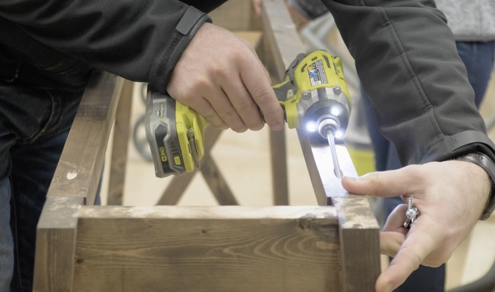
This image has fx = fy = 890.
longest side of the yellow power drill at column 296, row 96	0.231 meters.
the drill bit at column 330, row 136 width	0.007 meters.
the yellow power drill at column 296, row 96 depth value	1.046 meters.
